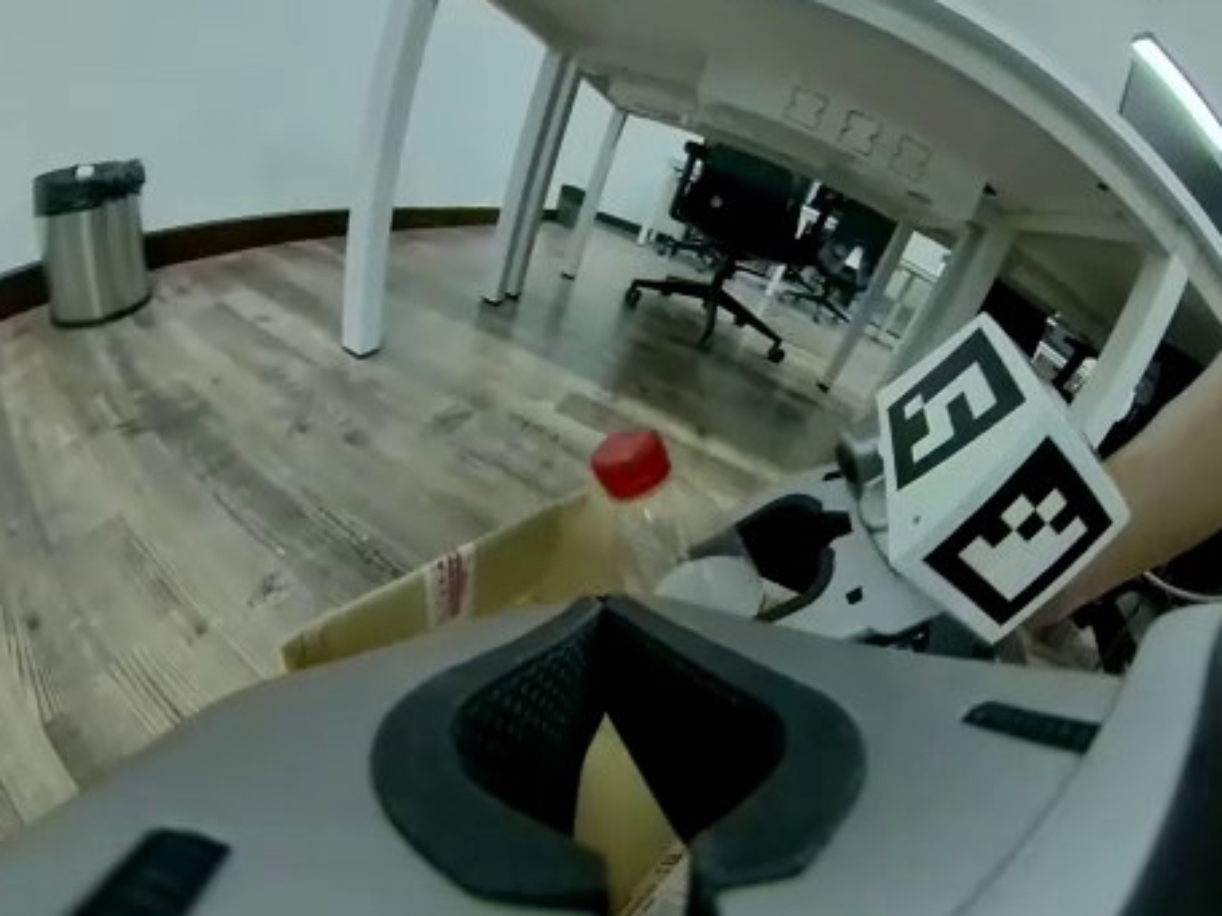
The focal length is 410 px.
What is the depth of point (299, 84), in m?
0.833
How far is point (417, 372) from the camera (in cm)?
72.6
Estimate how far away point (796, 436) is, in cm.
102.4
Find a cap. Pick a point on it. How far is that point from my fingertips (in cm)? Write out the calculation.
Where the fingertips would meet: at (620, 590), depth ≈ 11.0 cm
Cap: at (629, 463), depth ≈ 15.6 cm
Ahead = object depth − fingertip depth = 15.6 − 11.0 = 4.6 cm
Right of the fingertips ≈ 0.7 cm
Down from the fingertips ≈ -3.0 cm
Distance = √(ahead² + right² + down²) = √(4.6² + 0.7² + (-3.0)²) = 5.5 cm
